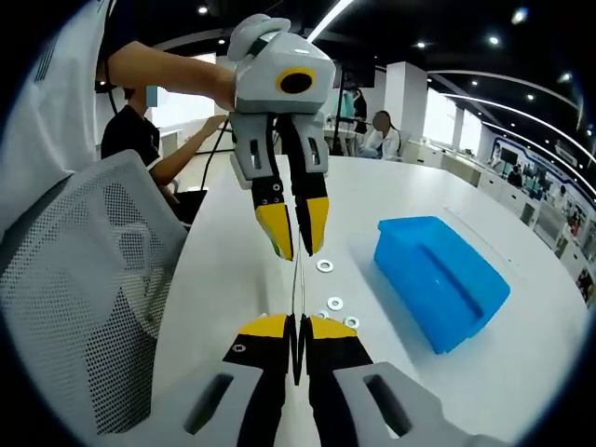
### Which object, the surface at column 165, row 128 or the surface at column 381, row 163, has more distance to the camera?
the surface at column 165, row 128

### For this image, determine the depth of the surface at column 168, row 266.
~22.8cm

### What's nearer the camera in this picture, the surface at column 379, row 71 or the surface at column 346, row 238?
the surface at column 346, row 238

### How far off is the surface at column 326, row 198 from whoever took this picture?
~16.4cm

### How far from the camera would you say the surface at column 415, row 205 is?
~40.8cm

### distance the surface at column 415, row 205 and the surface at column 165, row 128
~478.7cm

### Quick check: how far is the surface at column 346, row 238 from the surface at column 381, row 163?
~61.0cm

